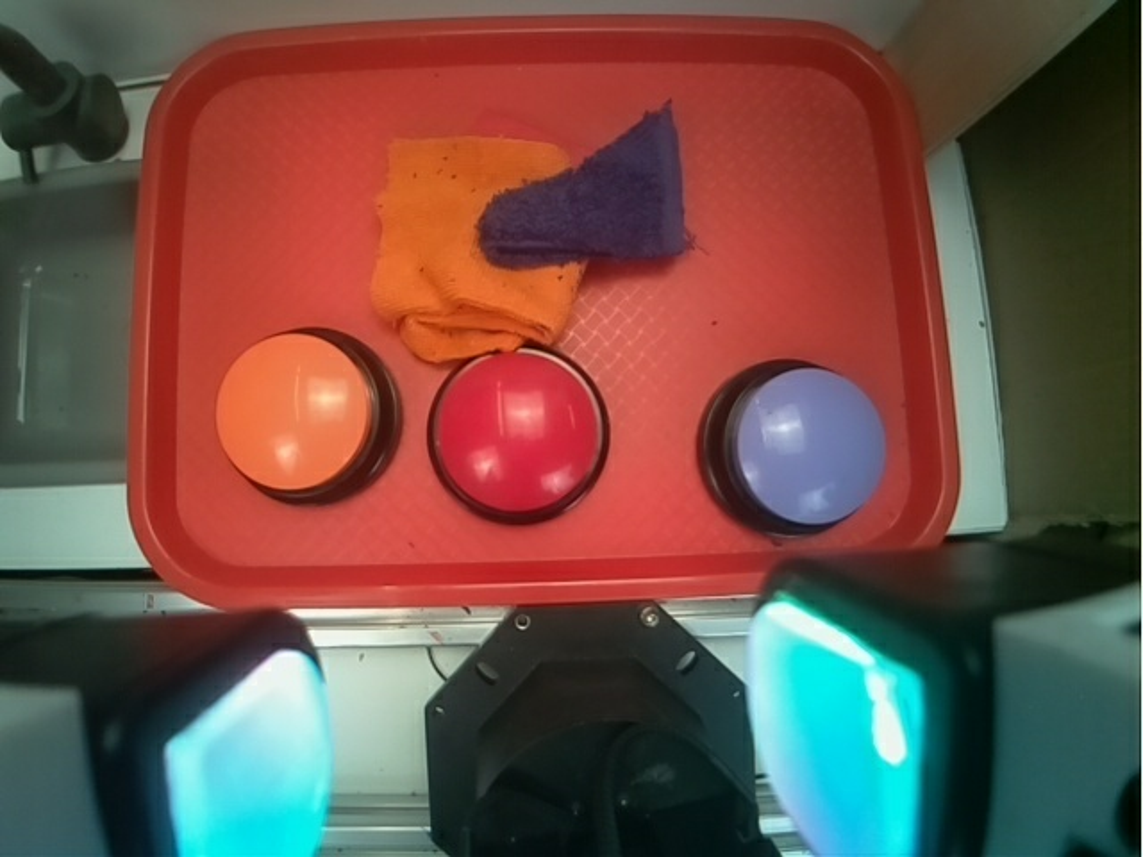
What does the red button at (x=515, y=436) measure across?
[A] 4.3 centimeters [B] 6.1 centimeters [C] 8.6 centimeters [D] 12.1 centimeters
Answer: C
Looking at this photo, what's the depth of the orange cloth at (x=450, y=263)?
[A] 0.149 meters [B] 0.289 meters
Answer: B
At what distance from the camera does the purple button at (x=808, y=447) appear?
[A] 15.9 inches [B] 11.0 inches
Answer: B
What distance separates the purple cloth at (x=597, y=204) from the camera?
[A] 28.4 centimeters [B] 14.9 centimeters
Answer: A
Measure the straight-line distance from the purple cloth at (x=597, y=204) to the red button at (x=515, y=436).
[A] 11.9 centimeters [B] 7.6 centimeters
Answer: A
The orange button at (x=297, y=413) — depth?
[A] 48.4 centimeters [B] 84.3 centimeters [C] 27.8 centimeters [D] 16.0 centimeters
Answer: C
